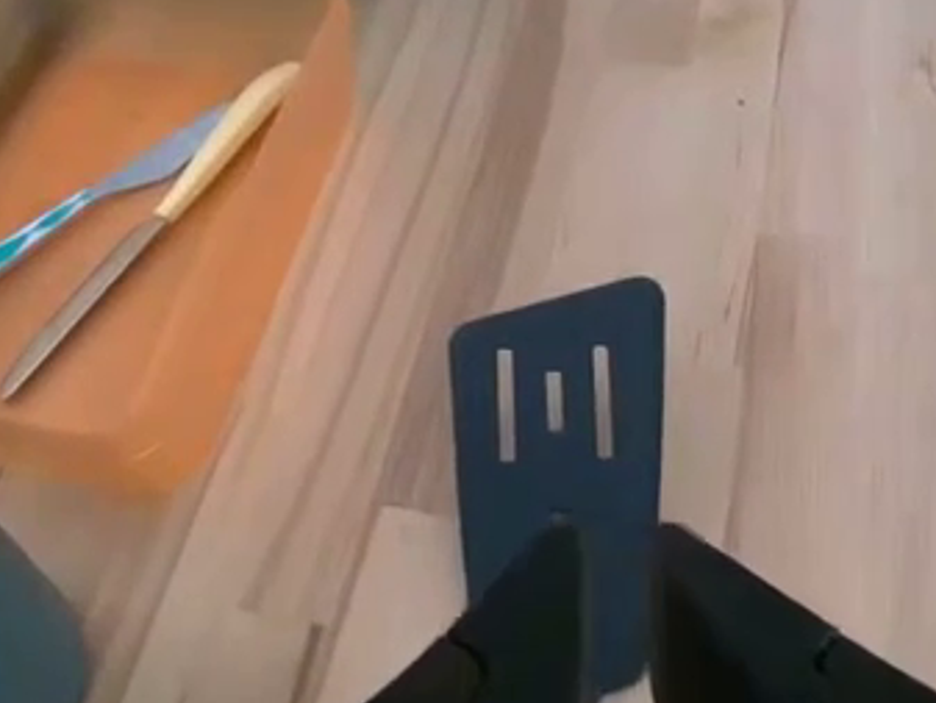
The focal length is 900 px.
To point right at the yellow-handled knife @ (198, 182), I need to shift 17 centimeters left and 1 centimeter up.
The camera sees the yellow-handled knife @ (198, 182) at a depth of 43 centimeters.
